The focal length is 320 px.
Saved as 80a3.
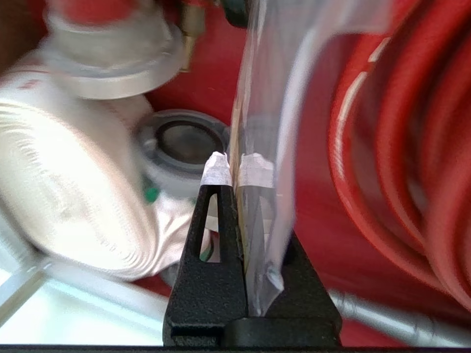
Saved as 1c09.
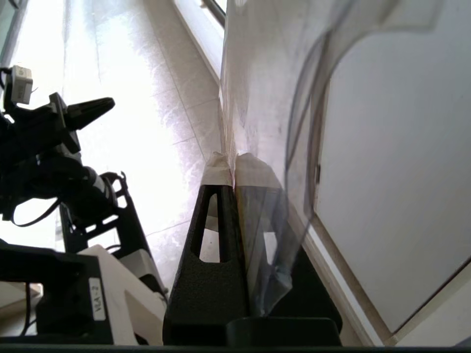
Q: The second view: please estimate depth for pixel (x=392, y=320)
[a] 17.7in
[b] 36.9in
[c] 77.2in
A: [b] 36.9in
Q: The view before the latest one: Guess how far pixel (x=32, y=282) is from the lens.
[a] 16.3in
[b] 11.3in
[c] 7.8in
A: [a] 16.3in
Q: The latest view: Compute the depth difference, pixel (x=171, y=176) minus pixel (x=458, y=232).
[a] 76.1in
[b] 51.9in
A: [b] 51.9in
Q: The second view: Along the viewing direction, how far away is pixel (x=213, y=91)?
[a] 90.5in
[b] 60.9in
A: [a] 90.5in
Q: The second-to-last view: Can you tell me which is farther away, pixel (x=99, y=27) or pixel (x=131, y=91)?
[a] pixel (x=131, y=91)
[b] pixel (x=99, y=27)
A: [a] pixel (x=131, y=91)
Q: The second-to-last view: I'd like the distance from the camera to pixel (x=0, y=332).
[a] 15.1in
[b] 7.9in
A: [a] 15.1in
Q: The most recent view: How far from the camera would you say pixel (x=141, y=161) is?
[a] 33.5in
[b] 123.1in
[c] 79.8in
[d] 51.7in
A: [c] 79.8in
